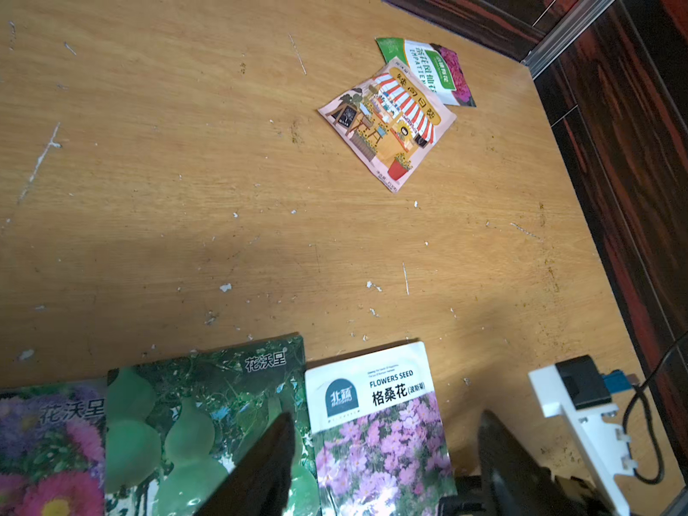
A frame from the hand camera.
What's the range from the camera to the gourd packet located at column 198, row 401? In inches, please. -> approximately 7.9 in
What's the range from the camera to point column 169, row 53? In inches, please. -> approximately 10.9 in
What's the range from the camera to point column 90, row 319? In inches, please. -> approximately 7.9 in
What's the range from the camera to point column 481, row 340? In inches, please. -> approximately 11.6 in
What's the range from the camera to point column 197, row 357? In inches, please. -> approximately 8.2 in
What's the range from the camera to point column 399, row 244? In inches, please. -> approximately 11.7 in
